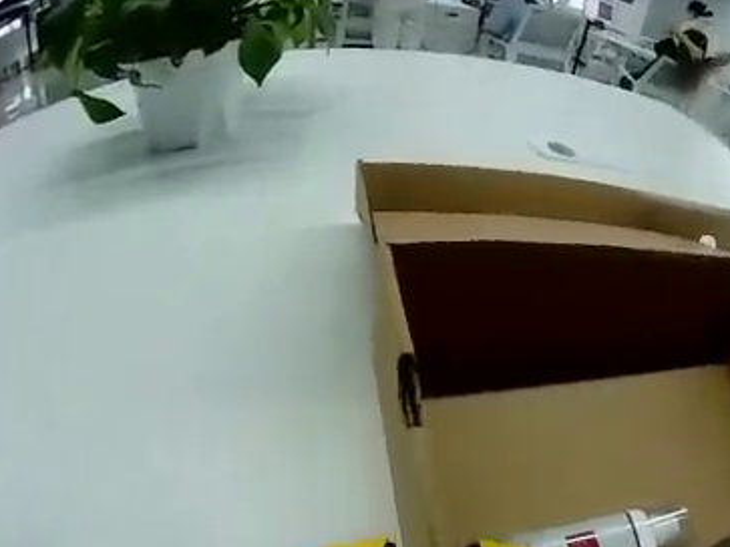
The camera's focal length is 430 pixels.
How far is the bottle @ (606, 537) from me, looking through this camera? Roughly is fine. 5 in
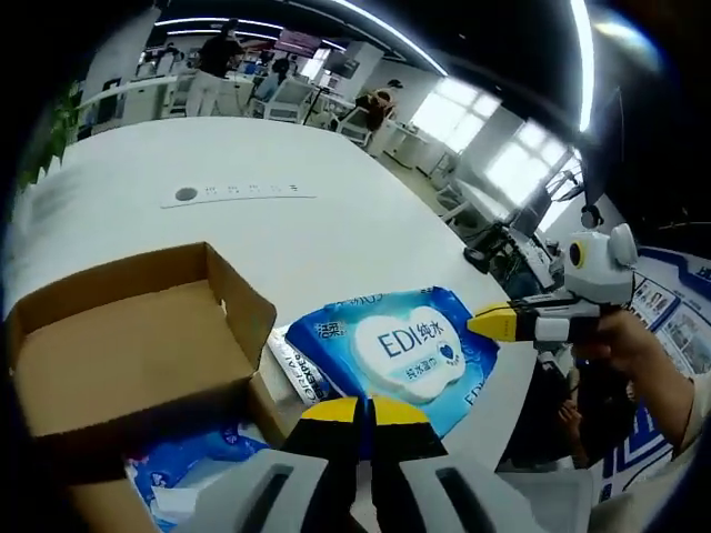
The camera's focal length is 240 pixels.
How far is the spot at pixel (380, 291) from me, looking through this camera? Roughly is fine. 14 in
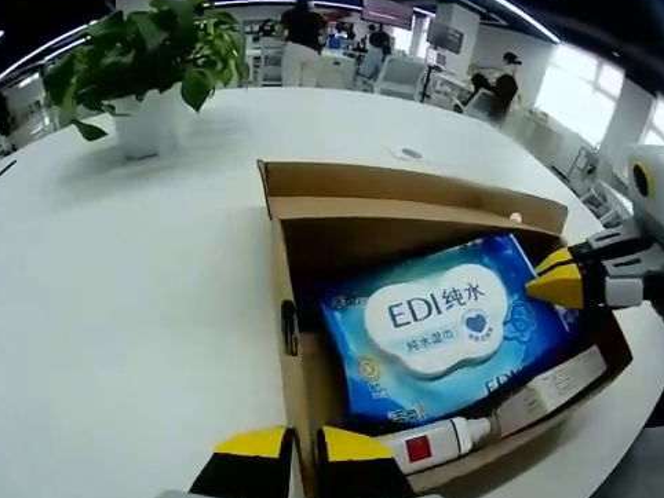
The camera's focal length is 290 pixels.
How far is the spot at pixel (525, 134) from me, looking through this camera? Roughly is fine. 134 in
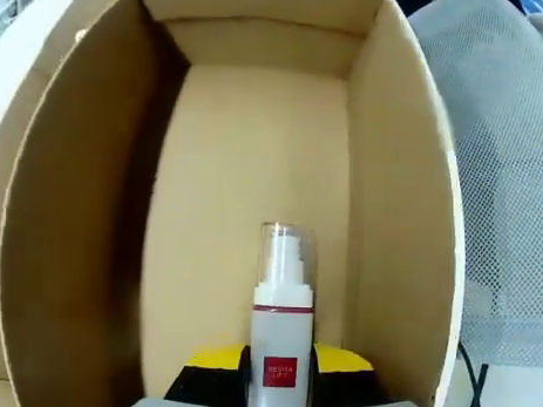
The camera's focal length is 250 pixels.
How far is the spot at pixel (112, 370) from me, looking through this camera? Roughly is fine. 4 in
